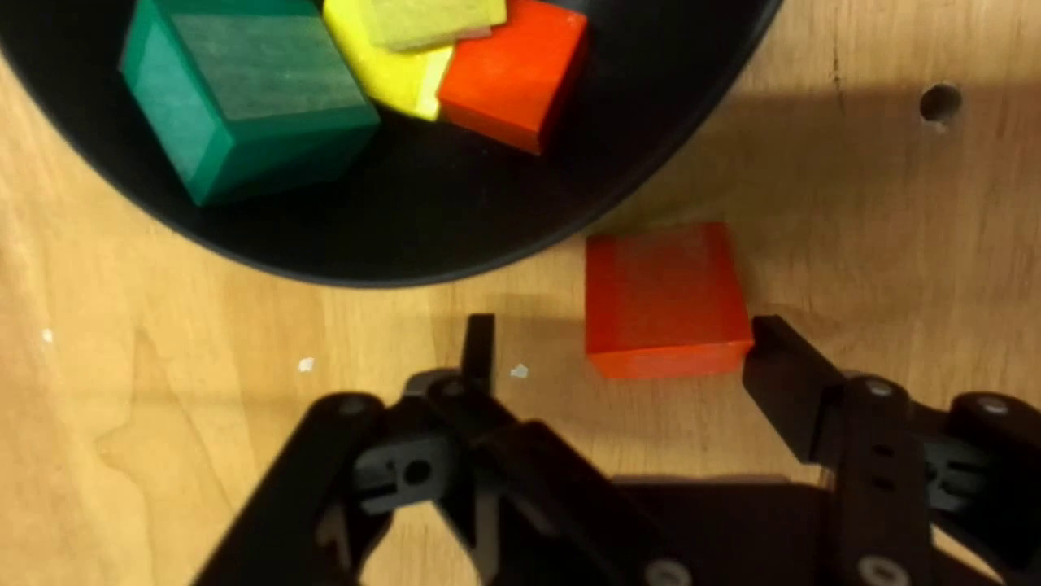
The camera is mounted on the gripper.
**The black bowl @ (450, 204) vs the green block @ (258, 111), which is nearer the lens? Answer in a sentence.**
Of the black bowl @ (450, 204) and the green block @ (258, 111), the lower depth value goes to the green block.

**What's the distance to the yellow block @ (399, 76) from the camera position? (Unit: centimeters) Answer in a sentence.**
Relative to the camera, the yellow block @ (399, 76) sits at a depth of 15.3 centimeters.

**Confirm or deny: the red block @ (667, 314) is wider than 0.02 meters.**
yes

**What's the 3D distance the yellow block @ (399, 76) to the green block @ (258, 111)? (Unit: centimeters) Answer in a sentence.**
The distance from the yellow block @ (399, 76) to the green block @ (258, 111) is 4.0 centimeters.

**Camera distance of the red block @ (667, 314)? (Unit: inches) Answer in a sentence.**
The range from the camera to the red block @ (667, 314) is 5.8 inches.

